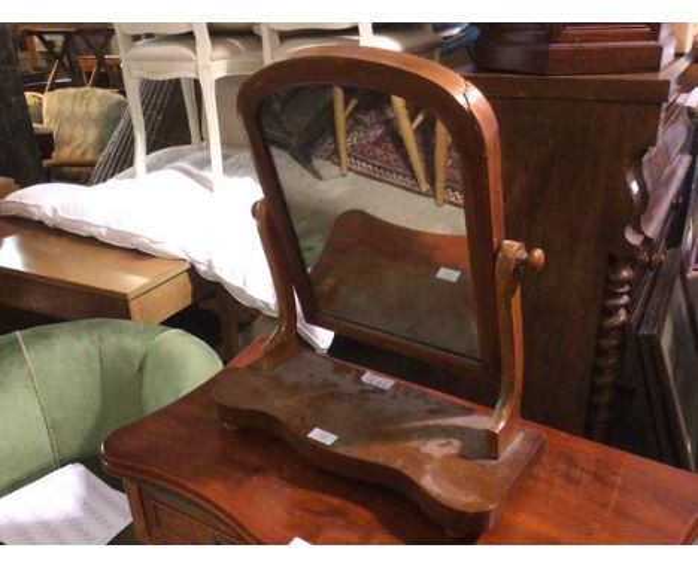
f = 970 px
The mirror glass is approximately 0.9 ft in width.
The white cushion located at x=349, y=39 is at a depth of 8.7 ft.
Looking at the dressing table mirror and the mirror glass, the one that is larger in reality is the dressing table mirror.
The white cushion located at x=349, y=39 and the dressing table mirror located at x=385, y=280 are 4.4 ft apart.
The span of the mahogany mirror frame along its longest direction is 1.6 ft.
